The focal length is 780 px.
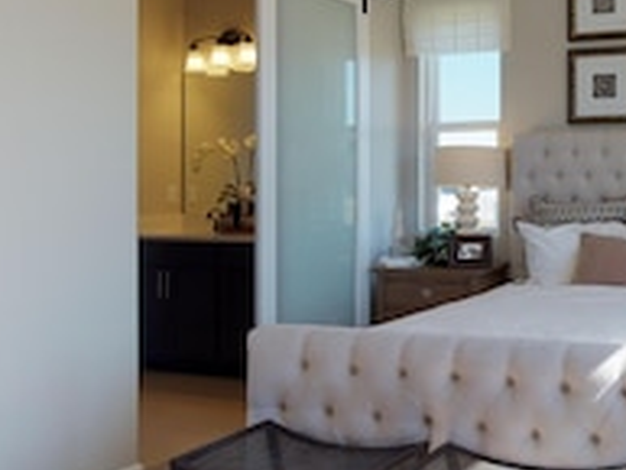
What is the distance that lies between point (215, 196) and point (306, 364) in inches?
139

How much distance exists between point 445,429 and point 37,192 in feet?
5.84

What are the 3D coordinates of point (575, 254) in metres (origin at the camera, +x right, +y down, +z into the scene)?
(1.32, 0.11, 3.84)

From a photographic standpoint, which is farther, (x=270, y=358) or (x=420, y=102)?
(x=420, y=102)

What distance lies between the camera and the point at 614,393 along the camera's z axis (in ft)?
6.46

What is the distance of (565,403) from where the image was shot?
2050 millimetres

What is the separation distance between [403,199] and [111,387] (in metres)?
2.21

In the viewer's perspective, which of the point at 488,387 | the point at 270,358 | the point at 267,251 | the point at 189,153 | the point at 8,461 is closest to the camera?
the point at 488,387

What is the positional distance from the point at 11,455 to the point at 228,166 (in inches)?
116

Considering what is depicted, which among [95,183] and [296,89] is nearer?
[95,183]

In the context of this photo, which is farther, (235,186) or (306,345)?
(235,186)

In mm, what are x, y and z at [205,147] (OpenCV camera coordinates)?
(-637, -621, 5999)

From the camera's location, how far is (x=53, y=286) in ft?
11.1

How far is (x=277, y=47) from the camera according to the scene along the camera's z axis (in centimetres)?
414

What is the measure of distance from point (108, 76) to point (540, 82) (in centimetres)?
236

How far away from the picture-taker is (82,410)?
3495 mm

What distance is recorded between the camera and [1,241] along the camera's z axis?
3.21 m

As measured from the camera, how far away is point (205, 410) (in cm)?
468

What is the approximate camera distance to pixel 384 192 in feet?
16.5

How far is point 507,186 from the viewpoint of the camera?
4.70 metres

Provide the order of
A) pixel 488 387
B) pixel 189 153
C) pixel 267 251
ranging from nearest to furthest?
1. pixel 488 387
2. pixel 267 251
3. pixel 189 153

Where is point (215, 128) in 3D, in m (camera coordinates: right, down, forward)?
(-0.57, -0.75, 5.95)

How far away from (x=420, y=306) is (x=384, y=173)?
3.01 feet
